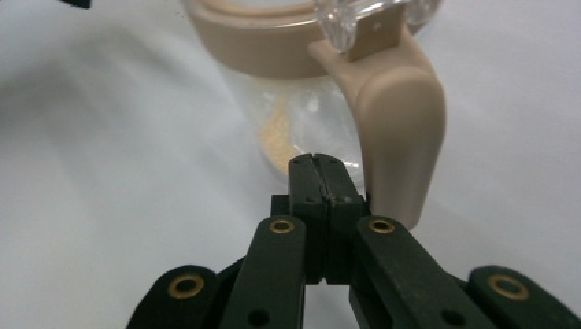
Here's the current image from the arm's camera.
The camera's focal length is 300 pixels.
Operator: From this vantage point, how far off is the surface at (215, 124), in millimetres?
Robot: 183
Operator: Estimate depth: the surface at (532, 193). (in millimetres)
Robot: 123
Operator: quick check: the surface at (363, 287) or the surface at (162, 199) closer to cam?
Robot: surface at (363, 287)
